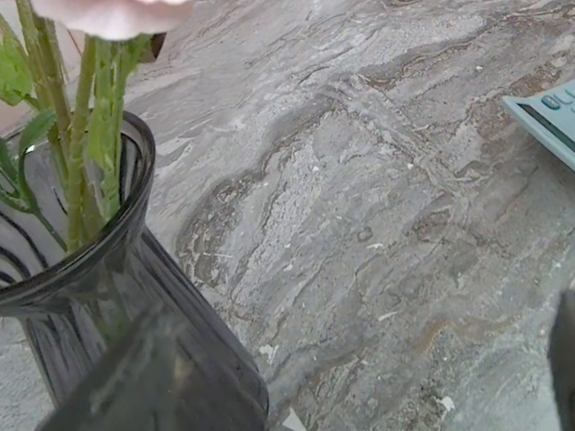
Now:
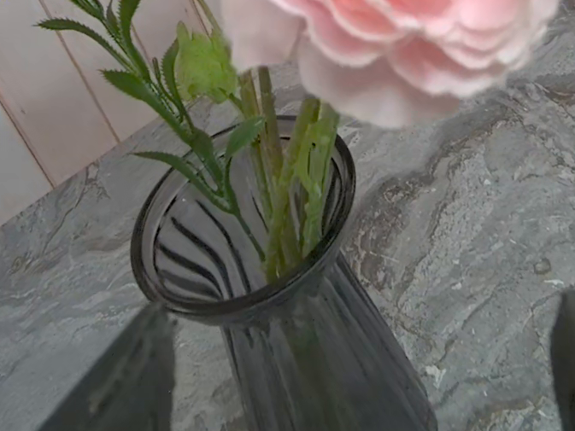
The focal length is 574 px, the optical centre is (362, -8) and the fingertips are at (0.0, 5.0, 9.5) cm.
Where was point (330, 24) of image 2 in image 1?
out of view
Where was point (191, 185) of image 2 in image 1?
out of view
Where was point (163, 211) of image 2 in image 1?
out of view
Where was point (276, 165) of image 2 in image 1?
[69, 149]
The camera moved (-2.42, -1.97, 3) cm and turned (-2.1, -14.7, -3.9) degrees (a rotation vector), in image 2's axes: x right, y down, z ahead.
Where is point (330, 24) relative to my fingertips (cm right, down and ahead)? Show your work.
In image 1: out of view, so can't triangulate
Depth: about 8.6 cm
Right of the camera = (x - centre x) * depth / focal length = (330 - 362) * 8.6 / 574 = -0.5 cm
Down from the camera = (y - centre y) * depth / focal length = (24 - (-8)) * 8.6 / 574 = 0.5 cm
From the fingertips = (right, down, depth) - fingertips = (-0.5, 0.5, 8.6) - (0.0, 5.0, 9.5) = (-0.5, -4.5, -0.9) cm
Is that point where the fingertips would close? no
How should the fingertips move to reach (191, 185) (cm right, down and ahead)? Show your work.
In image 1: out of view, so can't triangulate
Depth: about 25.5 cm
Right of the camera: about -7.6 cm
Down from the camera: about 8.0 cm
From the fingertips = (right, down, depth) - fingertips = (-7.6, 8.0, 25.5) - (0.0, 5.0, 9.5) = (-7.6, 3.0, 16.0) cm
Is that point where the fingertips would close? no
